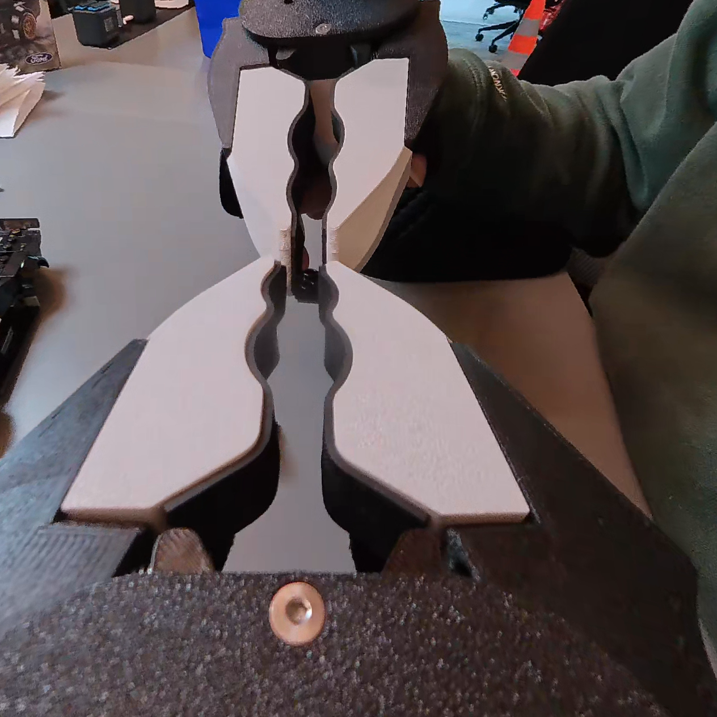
Say which is more distant from the camera: the point at (709, 578) or the point at (73, 470).
Between the point at (709, 578) and the point at (73, 470), the greater distance from the camera belongs to the point at (709, 578).

Say which is more distant from the camera: the point at (558, 393) or the point at (530, 431).
Between the point at (558, 393) and the point at (530, 431), the greater distance from the camera belongs to the point at (558, 393).

Say which is more distant from the camera: the point at (102, 392) or the point at (677, 8).
Between the point at (102, 392) and the point at (677, 8), the greater distance from the camera belongs to the point at (677, 8).

depth from camera for the point at (479, 629)
The point at (479, 629) is at a depth of 5.4 centimetres.

